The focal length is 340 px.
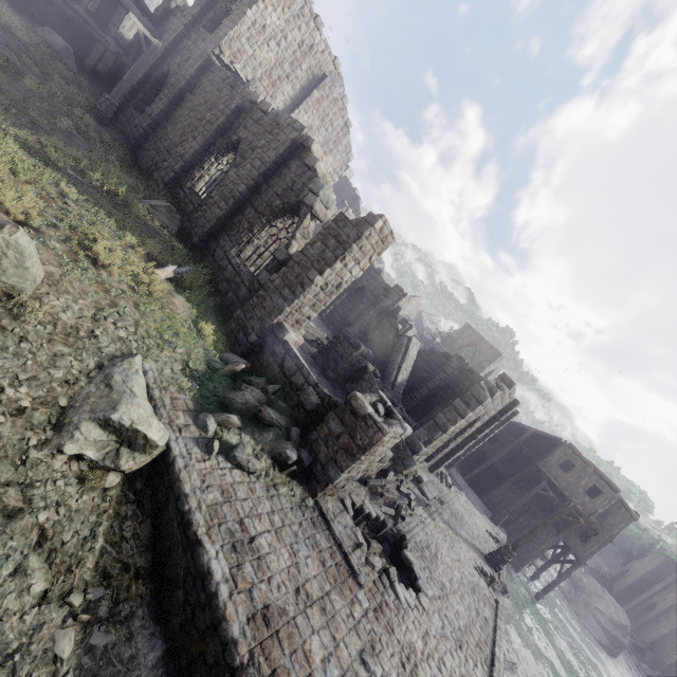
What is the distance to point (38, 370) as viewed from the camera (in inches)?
189

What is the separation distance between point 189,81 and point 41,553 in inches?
830

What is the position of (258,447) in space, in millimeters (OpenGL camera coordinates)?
(-1737, -2382, -7363)

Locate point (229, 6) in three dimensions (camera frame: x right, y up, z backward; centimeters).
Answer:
(-617, 1869, -1908)

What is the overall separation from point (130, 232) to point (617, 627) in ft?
185

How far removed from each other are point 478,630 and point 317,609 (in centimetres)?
743

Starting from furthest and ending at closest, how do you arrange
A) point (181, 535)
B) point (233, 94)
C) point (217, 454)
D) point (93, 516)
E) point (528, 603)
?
point (528, 603), point (233, 94), point (217, 454), point (181, 535), point (93, 516)

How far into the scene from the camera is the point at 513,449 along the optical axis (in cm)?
3300

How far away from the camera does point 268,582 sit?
17.6ft

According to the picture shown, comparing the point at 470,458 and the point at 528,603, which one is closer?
the point at 528,603

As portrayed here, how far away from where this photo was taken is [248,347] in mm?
10297

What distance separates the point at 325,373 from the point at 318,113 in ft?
58.3

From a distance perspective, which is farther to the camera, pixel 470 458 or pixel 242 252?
pixel 470 458

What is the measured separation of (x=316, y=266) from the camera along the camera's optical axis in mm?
10023

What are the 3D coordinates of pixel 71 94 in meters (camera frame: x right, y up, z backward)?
(-11.90, 10.86, -15.08)

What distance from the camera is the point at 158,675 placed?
437 cm

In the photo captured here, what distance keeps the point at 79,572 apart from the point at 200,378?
4254 millimetres

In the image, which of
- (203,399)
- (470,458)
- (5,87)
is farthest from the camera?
(470,458)

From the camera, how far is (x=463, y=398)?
46.0 feet

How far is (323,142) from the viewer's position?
78.5 feet

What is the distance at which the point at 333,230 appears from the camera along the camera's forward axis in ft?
33.3

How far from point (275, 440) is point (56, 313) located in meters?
4.78

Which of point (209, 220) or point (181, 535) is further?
point (209, 220)
